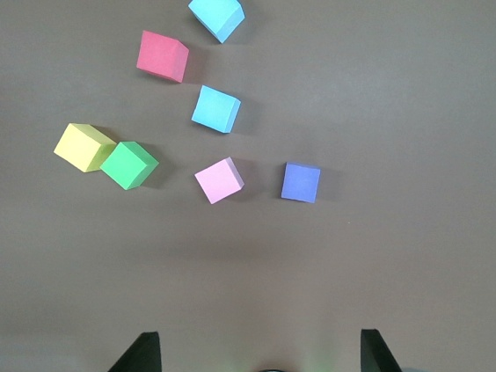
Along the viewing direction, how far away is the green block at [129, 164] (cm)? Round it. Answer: 59 centimetres.
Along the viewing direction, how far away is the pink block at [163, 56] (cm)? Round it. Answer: 55 centimetres.
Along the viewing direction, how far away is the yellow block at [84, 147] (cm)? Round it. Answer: 58 centimetres.
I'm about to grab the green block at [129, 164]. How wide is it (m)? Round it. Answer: 0.07 metres.
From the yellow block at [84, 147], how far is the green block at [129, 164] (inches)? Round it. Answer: 3 inches.
